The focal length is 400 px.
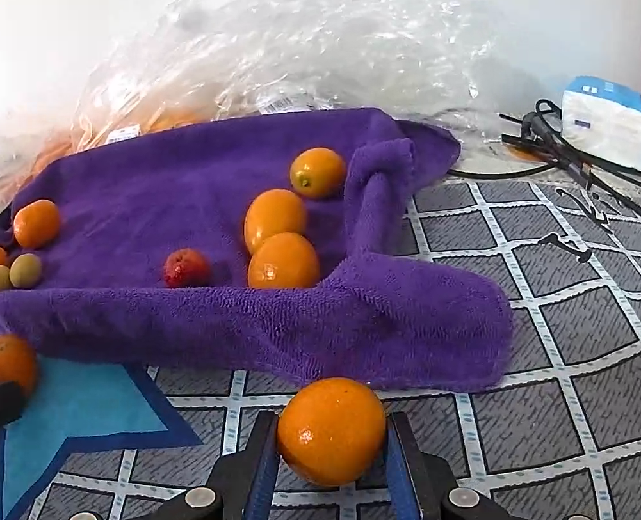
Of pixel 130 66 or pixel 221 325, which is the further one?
pixel 130 66

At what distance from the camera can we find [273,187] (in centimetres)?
26.7

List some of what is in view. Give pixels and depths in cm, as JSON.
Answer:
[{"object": "grey checked bedcover", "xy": [580, 432], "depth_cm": 10.8}]

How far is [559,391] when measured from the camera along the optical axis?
122 mm

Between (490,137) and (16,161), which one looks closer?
(490,137)

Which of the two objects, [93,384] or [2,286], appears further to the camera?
[2,286]

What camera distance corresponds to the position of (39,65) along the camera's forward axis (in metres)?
0.39

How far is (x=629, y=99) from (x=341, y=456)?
390 millimetres

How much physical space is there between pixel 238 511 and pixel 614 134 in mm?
378

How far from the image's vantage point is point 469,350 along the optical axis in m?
0.13

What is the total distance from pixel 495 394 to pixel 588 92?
12.01 inches

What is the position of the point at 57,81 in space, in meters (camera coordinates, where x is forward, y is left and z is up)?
(0.411, 0.352, 0.259)

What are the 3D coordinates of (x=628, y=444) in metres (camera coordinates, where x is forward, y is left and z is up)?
(0.096, -0.110, -0.060)

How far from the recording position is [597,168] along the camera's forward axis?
10.48 inches

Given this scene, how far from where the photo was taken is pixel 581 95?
0.888 ft

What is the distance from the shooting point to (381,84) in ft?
1.17

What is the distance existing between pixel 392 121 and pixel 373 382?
0.20 m

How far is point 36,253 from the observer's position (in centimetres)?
25.3
